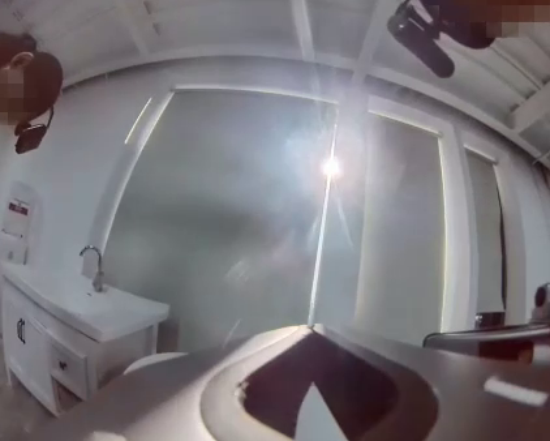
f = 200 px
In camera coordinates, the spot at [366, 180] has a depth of 129 cm.
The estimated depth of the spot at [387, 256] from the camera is 114 cm.
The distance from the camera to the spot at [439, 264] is 110 cm.
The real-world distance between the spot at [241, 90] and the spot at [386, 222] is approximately 159 cm.
